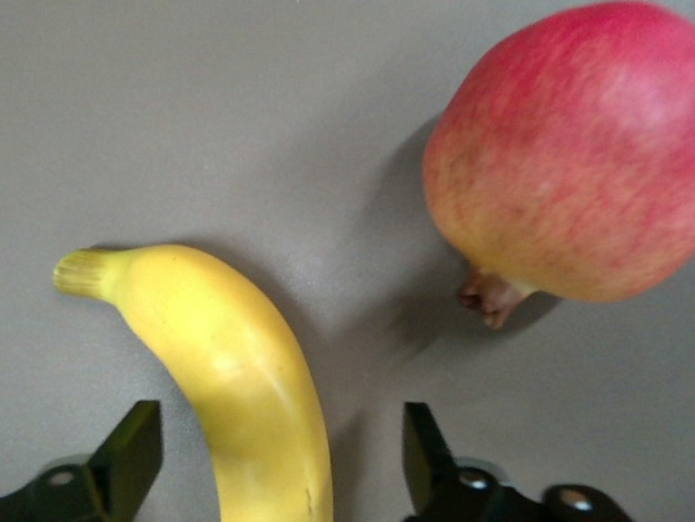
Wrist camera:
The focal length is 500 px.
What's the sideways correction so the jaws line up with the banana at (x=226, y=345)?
Left 0.015 m.
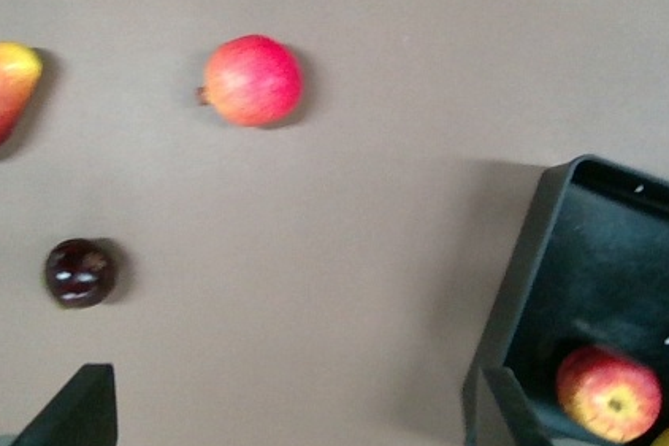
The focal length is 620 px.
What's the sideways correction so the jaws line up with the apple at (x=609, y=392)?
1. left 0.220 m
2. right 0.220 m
2.
